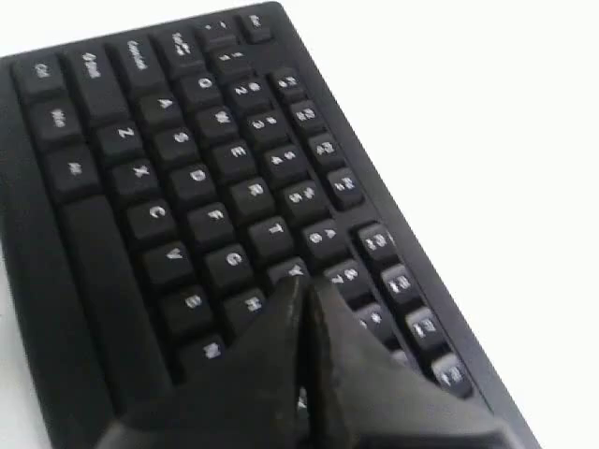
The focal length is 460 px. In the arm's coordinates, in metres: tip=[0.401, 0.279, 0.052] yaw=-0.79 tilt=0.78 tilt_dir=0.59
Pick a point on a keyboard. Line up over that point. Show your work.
Keyboard: at (185, 167)
Going straight down, the gripper lands at: (276, 352)
Offset right in the picture: about -0.038 m
Offset up in the picture: about 0.068 m
Picture right, in the arm's axes = (cos(yaw), sin(yaw)) = (cos(-0.79), sin(-0.79)) = (0.704, -0.710)
Picture up, in the arm's axes = (-sin(yaw), cos(yaw)) = (0.710, 0.704)
Move = offset right * picture right + offset up * picture up = -0.038 * (0.704, -0.710) + 0.068 * (0.710, 0.704) = (0.022, 0.075) m
New position = tip + move = (0.401, 0.279) + (0.022, 0.075) = (0.423, 0.354) m
Length of the move = sqrt(0.022^2 + 0.075^2) = 0.078 m
Lined up before moving (within 0.02 m)? 0.078 >= 0.02, so no
